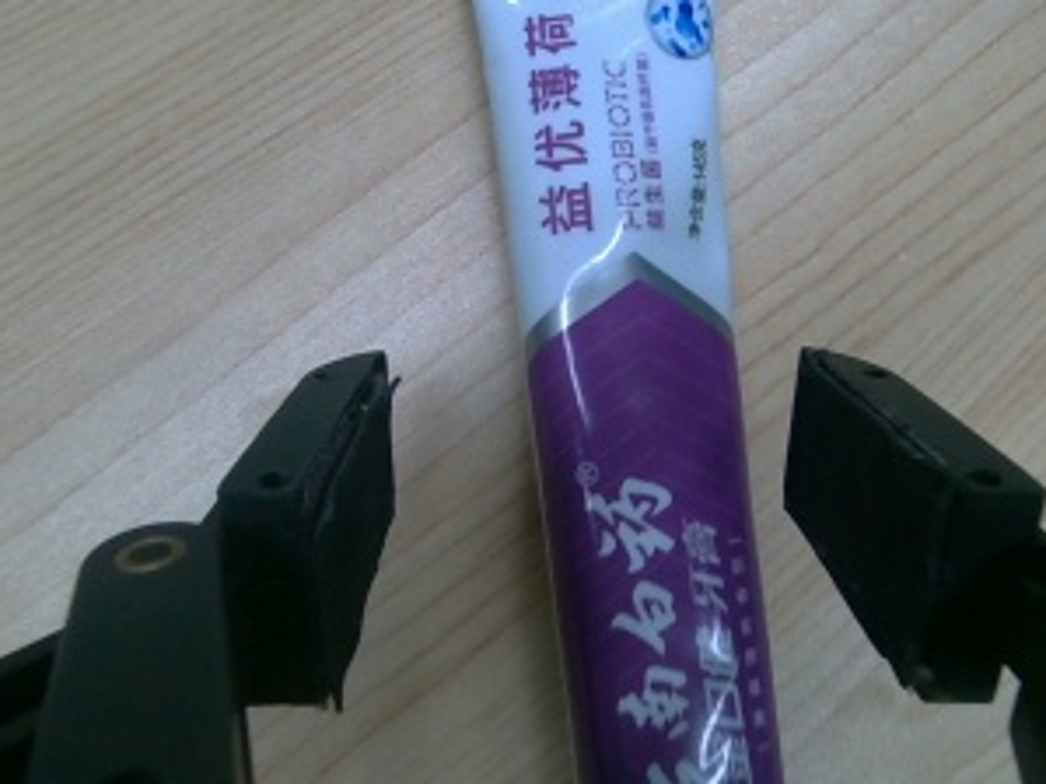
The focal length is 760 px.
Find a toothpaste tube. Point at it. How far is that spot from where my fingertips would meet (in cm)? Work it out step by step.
Where the fingertips would meet: at (579, 414), depth ≈ 11.4 cm
Toothpaste tube: at (592, 12), depth ≈ 12.4 cm
Forward = object depth − fingertip depth = 12.4 − 11.4 = 1.0 cm
Right of the fingertips ≈ 0.3 cm
Down from the fingertips ≈ -6.5 cm
Straight-line distance = √(forward² + right² + down²) = √(1.0² + 0.3² + (-6.5)²) = 6.6 cm
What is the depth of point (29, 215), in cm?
13.0
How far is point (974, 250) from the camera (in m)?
0.14
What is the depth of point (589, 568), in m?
0.11
